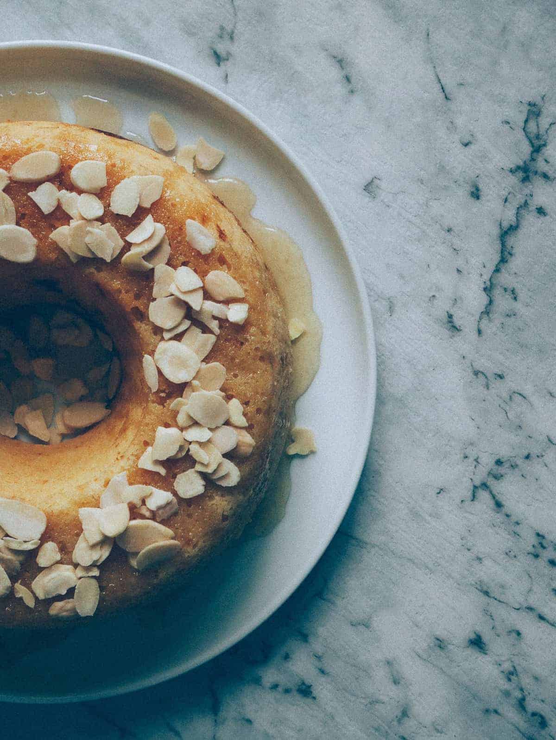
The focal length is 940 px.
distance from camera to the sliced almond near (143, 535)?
Roughly 33.9 centimeters.
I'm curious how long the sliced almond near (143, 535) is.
close to 2.0 centimeters
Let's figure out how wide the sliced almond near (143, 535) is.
roughly 1.0 centimeters
